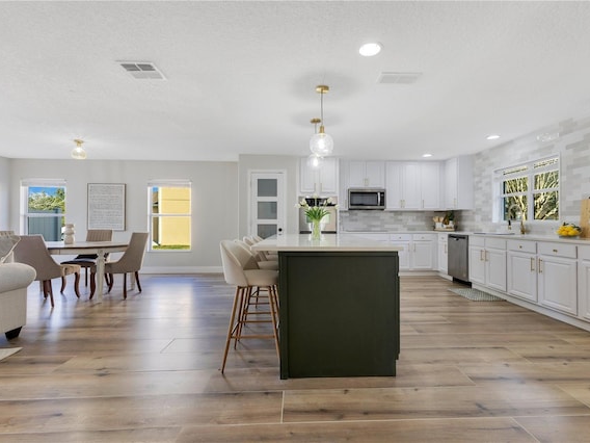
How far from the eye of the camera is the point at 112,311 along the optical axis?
403 centimetres

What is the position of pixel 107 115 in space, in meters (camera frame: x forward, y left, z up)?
(4.03, 2.26, 1.28)

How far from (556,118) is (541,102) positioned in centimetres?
78

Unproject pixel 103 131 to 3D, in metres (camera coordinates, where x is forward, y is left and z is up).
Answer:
(4.76, 2.72, 1.28)

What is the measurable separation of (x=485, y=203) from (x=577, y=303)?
9.58 feet

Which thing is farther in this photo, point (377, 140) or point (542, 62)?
point (377, 140)

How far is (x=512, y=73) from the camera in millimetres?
2687

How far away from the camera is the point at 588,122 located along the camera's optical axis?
11.9 ft

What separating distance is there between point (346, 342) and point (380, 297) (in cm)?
39

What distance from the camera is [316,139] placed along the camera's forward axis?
312 cm

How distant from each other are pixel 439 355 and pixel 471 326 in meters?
0.97

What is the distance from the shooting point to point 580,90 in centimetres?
303

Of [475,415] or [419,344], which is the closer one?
[475,415]

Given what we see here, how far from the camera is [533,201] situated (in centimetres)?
464

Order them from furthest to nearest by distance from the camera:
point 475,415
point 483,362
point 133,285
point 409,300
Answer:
1. point 133,285
2. point 409,300
3. point 483,362
4. point 475,415

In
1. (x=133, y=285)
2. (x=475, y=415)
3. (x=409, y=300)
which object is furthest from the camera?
(x=133, y=285)

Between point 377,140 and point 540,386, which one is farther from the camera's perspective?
point 377,140

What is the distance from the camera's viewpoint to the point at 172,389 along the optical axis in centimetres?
212

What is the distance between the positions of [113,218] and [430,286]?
6.48 metres

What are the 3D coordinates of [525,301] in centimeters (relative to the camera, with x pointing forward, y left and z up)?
(392, -288, -99)

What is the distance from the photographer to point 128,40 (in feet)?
7.59

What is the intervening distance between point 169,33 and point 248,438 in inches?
97.9

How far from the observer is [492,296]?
452 centimetres
